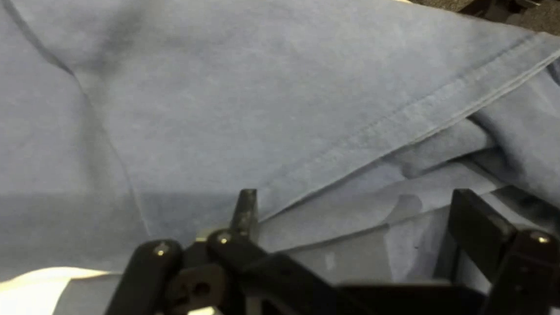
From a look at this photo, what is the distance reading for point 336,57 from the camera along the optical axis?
202mm

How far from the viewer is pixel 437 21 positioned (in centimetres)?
20.3

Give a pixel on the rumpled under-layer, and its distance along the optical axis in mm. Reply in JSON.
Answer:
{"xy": [345, 218], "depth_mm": 206}

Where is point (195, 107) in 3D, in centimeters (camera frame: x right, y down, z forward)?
(-4.7, -2.8, 19.9)

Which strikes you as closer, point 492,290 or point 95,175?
point 492,290

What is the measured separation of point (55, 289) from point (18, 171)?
6.7cm

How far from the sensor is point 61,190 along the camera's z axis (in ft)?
0.641

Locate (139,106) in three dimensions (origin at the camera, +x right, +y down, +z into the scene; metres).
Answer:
(-0.077, -0.028, 0.196)

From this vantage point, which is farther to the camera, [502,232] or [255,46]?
[255,46]

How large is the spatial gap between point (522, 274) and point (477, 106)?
0.452 ft

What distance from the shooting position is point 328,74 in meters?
0.202

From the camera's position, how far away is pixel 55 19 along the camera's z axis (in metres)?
0.193

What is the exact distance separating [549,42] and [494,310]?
0.188 metres

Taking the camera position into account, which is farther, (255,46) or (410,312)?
(255,46)

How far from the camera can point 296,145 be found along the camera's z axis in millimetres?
203

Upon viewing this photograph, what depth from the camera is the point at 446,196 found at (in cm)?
20.8

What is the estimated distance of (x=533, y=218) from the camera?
0.210m

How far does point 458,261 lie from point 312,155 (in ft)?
0.341
